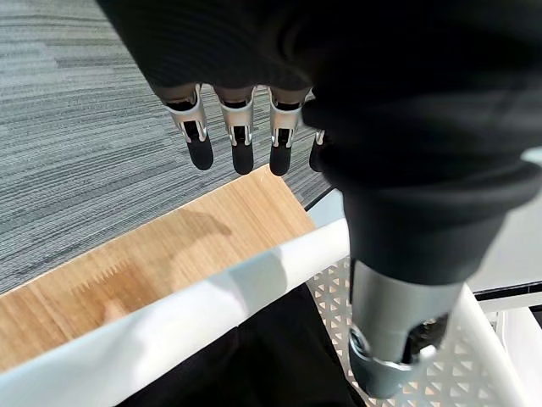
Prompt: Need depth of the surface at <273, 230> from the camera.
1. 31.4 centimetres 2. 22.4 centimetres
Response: 1

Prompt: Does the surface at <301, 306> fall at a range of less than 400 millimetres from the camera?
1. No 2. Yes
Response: 2

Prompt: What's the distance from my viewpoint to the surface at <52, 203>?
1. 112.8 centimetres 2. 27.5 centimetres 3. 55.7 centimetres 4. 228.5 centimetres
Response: 3

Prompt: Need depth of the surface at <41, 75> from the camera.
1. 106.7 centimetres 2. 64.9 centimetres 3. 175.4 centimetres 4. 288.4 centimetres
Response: 2

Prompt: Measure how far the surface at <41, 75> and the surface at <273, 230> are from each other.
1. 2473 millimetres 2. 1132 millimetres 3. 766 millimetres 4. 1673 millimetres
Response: 3

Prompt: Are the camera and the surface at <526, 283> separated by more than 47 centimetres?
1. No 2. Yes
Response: 1

